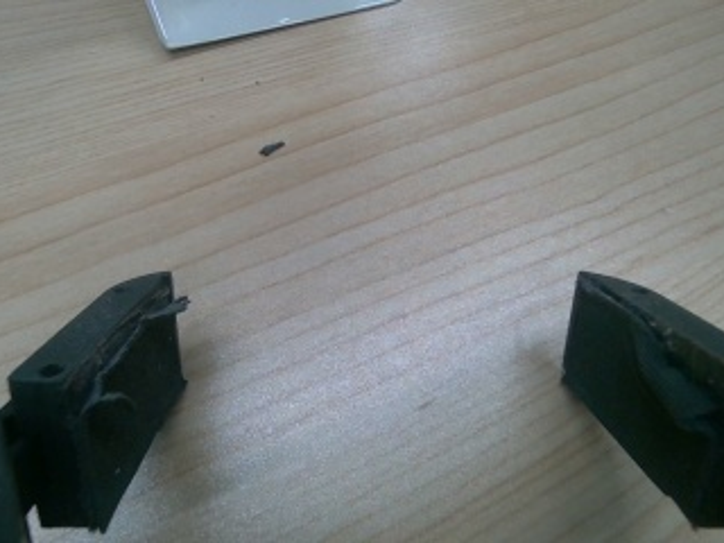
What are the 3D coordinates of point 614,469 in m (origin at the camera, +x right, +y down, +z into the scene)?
(0.049, 0.039, 0.100)

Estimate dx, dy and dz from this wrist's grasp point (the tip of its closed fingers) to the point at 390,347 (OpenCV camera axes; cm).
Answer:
(0.6, 0.9, -0.5)

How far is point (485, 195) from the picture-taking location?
130mm

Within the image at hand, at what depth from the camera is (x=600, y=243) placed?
125 millimetres

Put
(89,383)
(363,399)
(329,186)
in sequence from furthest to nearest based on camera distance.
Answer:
(329,186), (363,399), (89,383)

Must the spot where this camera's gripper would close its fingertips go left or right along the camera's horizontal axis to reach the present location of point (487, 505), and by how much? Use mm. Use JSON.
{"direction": "right", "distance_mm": 24}

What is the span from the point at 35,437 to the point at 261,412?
0.155ft

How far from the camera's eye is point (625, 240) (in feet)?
0.415

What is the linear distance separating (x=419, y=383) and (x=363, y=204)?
47 millimetres

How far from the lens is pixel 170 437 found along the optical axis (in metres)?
0.096

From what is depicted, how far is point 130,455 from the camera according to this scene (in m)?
0.070

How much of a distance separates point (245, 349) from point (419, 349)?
1.50 inches

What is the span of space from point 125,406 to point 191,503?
36 millimetres

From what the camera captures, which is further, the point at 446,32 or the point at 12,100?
the point at 446,32

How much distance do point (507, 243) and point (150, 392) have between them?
0.088 metres

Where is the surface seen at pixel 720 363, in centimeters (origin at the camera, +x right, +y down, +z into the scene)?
(4.5, 1.2, 6.5)

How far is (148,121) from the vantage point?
0.134m

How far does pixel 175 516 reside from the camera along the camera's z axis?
8.9cm

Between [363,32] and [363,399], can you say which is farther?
[363,32]

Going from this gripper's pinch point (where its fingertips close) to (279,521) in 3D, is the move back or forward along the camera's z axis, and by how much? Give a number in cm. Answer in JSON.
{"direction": "back", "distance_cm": 2.3}

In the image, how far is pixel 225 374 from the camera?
0.337 feet

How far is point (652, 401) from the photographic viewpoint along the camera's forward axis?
0.245 ft

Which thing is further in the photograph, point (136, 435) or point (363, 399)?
point (363, 399)

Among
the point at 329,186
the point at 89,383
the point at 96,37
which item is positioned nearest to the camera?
the point at 89,383

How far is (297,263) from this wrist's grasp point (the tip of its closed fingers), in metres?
0.018

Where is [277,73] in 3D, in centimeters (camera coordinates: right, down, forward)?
(-2.6, -6.0, 14.6)

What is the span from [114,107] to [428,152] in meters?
0.091
